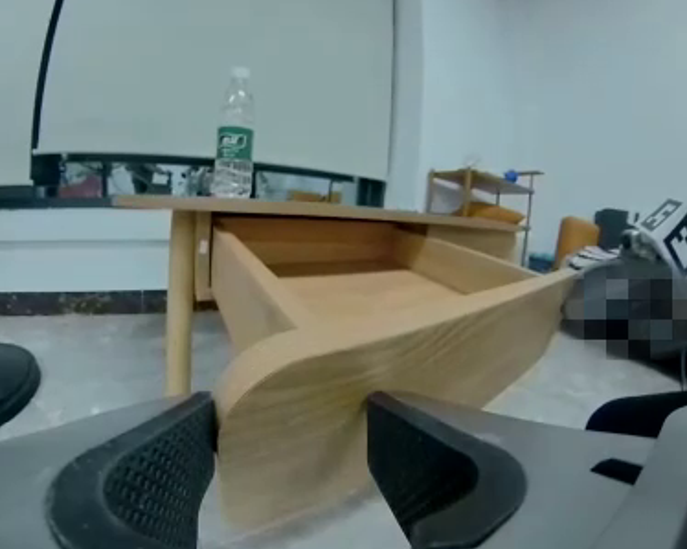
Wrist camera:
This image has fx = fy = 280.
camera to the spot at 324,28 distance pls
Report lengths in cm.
112.1cm
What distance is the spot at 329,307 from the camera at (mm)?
232mm
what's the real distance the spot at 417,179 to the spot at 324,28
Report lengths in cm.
92.2cm
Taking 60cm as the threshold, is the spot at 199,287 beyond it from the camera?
no
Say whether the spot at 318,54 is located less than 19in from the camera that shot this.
no
